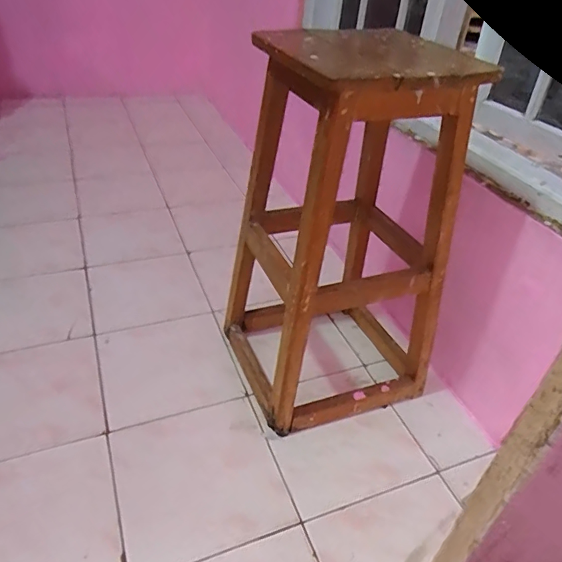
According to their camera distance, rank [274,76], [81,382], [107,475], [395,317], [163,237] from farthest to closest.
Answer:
1. [163,237]
2. [395,317]
3. [81,382]
4. [107,475]
5. [274,76]

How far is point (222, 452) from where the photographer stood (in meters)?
0.933

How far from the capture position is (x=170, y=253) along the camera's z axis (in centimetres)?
145.2

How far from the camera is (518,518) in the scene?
0.221 meters

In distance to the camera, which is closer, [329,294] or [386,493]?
[329,294]

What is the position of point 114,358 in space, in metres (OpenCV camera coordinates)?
(-0.400, 0.186, 1.151)

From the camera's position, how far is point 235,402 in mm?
1047

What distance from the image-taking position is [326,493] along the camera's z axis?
0.899 m

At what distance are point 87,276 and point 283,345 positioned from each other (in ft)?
2.453

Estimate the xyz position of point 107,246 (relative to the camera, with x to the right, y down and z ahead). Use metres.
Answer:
(-0.522, -0.105, 1.444)

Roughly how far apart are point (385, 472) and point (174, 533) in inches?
16.21

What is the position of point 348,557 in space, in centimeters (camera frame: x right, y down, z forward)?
(11.4, 47.0, 81.2)

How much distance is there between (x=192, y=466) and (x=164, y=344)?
37.8 cm

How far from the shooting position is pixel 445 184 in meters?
0.796

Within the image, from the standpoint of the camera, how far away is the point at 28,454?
36.73 inches

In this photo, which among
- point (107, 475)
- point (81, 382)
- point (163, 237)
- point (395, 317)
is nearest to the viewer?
point (107, 475)

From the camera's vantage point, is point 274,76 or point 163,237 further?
point 163,237

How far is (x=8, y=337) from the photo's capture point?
46.24 inches

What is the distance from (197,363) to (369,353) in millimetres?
434

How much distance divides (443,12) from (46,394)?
120.5cm

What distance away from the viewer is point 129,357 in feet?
3.805

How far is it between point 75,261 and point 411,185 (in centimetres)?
96.0
